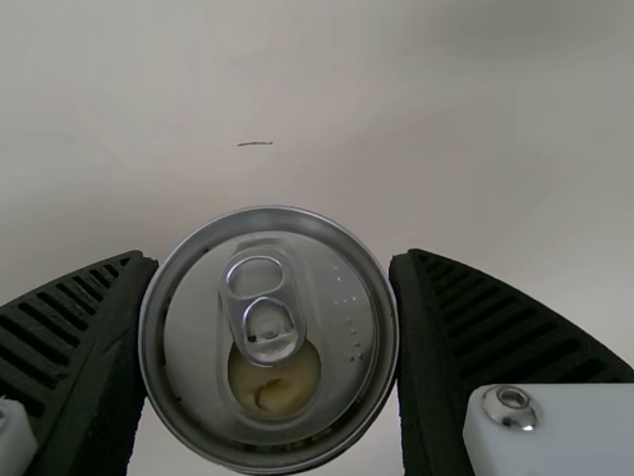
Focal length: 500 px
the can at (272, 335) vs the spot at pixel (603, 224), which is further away That would be the spot at pixel (603, 224).
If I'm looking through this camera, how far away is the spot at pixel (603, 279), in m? Looks like 0.321 m.
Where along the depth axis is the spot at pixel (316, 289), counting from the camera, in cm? It's 11.2 cm away.
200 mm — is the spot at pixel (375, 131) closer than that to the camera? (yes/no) No
